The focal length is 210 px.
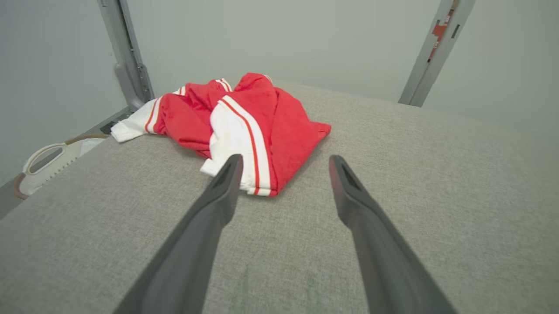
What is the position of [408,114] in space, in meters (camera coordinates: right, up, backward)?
(0.222, 0.061, -0.366)

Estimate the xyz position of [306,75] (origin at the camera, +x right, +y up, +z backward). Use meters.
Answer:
(0.085, 0.244, -0.701)

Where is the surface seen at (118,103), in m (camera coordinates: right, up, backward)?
(-0.576, 0.161, -0.731)

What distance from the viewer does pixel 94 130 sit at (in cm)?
67.5

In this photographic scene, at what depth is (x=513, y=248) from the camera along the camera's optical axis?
179mm

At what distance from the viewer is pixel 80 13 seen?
55.6 centimetres

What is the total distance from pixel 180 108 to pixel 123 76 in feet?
2.08

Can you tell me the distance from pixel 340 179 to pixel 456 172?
0.24 metres

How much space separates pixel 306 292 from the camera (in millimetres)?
149

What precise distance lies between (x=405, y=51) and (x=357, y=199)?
683 millimetres

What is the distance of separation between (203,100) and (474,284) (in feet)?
1.15

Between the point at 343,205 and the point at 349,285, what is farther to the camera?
the point at 349,285

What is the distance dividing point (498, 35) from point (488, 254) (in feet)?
2.13

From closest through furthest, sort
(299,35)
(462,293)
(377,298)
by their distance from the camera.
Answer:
1. (377,298)
2. (462,293)
3. (299,35)

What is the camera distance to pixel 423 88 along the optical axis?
2.110 feet

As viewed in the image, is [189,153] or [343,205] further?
[189,153]

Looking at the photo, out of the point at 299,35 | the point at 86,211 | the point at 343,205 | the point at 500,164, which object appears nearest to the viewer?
the point at 343,205

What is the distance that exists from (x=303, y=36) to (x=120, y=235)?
2.143 ft

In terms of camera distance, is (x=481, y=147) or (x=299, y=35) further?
(x=299, y=35)

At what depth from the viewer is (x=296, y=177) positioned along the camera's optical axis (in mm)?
225

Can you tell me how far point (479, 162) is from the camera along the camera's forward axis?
0.27 meters

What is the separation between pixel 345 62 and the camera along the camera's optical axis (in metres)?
0.65

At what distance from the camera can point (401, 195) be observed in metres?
0.22
